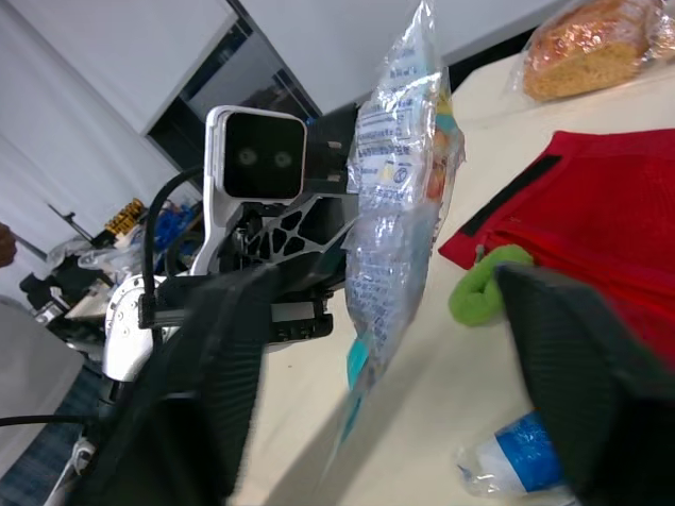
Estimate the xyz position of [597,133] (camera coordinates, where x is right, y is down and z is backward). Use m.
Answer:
(0.264, -0.121, -0.417)

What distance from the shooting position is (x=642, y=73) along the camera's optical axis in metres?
0.436

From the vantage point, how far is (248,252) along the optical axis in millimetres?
201

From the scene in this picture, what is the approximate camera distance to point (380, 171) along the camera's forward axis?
0.117 m

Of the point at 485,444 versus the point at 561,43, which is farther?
the point at 561,43

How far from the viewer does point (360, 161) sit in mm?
126

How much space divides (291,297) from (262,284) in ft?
0.291

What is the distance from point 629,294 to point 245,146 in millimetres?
247

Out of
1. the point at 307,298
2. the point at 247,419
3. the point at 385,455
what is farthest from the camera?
the point at 385,455

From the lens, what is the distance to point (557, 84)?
0.492 m

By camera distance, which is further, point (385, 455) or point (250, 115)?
point (385, 455)

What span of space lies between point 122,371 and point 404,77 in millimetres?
267

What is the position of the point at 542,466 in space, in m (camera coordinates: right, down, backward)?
(0.101, 0.105, -0.201)

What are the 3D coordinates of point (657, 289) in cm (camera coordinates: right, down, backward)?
(19.4, 2.2, -24.8)

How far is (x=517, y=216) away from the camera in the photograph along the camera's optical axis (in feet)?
1.288

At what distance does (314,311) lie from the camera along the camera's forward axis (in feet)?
0.596

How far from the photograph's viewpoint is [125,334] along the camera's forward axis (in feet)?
0.960

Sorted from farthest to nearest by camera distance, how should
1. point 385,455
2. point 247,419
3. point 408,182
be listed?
point 385,455 > point 408,182 > point 247,419

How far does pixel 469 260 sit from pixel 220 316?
1.150 feet

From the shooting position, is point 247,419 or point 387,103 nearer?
point 247,419

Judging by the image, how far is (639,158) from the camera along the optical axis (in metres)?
0.342

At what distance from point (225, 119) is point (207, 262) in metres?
0.067

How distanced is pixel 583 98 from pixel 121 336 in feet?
1.773
